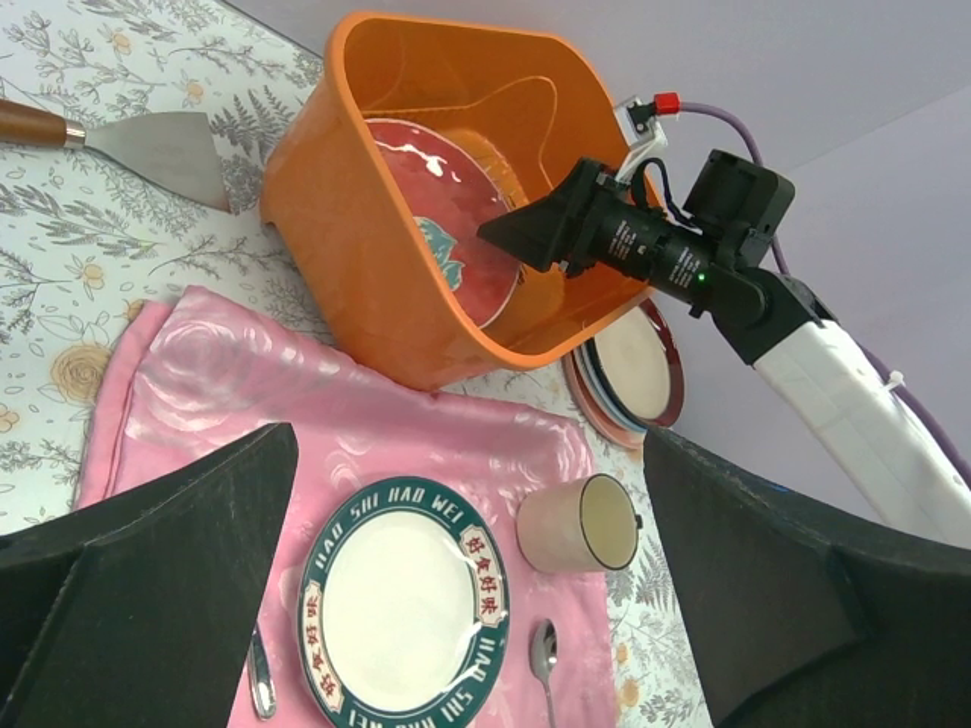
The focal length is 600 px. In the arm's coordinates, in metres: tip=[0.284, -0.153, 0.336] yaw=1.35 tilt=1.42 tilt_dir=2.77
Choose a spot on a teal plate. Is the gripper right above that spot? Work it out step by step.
Teal plate: at (402, 621)
Spot straight below the gripper: (110, 573)
Offset right in the picture ~ 0.211 m
Offset up in the picture ~ -0.014 m
Picture right, in the arm's axes = (cos(yaw), sin(yaw)) = (cos(1.35), sin(1.35)) = (0.219, 0.976)
Picture up, in the arm's axes = (-sin(yaw), cos(yaw)) = (-0.976, 0.219)
Move = offset right * picture right + offset up * picture up = 0.211 * (0.219, 0.976) + (-0.014) * (-0.976, 0.219) = (0.060, 0.203) m
Goal = tip + move = (0.284, -0.153) + (0.060, 0.203) = (0.344, 0.050) m
Distance to move = sqrt(0.060**2 + 0.203**2) = 0.212 m
Lined up (within 0.02 m)? 0.212 >= 0.02, so no
